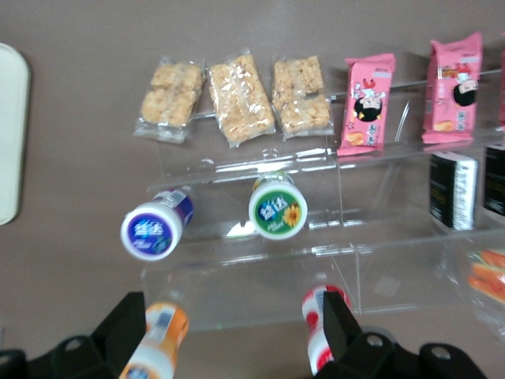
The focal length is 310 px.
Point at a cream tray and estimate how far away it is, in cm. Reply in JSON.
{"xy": [9, 134], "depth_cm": 44.3}
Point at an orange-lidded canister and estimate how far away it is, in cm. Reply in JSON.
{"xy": [158, 343], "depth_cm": 27.2}
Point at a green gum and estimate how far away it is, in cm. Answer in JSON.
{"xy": [278, 208], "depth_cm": 28.5}
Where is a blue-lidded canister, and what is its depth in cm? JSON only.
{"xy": [154, 229], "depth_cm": 29.0}
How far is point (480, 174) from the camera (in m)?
0.366
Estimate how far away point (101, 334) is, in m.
0.106
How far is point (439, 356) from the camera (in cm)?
8.7
